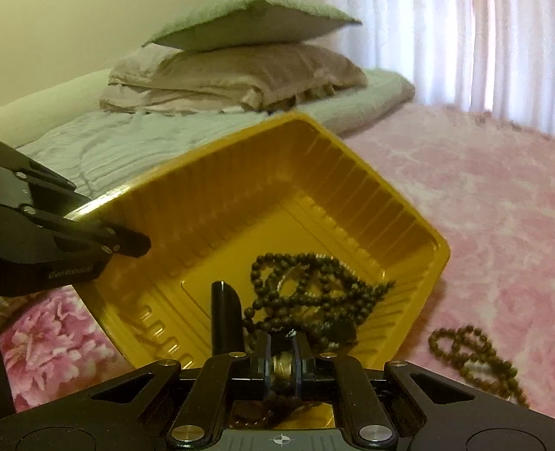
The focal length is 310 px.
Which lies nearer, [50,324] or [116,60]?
[50,324]

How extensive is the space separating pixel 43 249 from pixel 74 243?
0.081 ft

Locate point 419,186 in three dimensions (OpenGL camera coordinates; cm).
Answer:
(24.2, 7.2, -50.9)

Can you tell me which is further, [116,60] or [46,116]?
[116,60]

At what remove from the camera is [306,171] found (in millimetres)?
333

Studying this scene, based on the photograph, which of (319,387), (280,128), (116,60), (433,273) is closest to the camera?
(319,387)

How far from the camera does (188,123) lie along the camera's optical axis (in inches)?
21.93

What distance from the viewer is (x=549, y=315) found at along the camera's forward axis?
0.766ft

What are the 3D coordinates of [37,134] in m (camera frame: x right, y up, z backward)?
(-1.054, 0.439, -1.078)

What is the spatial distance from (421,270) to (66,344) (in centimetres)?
34.7

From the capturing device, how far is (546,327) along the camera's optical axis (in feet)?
0.73

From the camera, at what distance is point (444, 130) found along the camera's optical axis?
0.83 meters

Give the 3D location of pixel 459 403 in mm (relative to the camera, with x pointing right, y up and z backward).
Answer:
(43, -40, -56)

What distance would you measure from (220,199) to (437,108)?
117.9 centimetres

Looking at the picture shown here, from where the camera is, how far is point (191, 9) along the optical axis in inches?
25.15

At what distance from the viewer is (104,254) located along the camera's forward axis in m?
0.15

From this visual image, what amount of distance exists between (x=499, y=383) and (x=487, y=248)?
0.21 m

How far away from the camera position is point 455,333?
23.3 cm

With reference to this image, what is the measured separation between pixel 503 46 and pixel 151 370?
1914mm

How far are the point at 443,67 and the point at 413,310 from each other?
1.80 meters

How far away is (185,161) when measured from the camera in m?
0.23

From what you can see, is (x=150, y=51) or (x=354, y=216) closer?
(x=354, y=216)

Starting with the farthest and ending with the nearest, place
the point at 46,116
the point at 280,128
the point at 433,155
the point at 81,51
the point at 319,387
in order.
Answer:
the point at 81,51
the point at 46,116
the point at 433,155
the point at 280,128
the point at 319,387
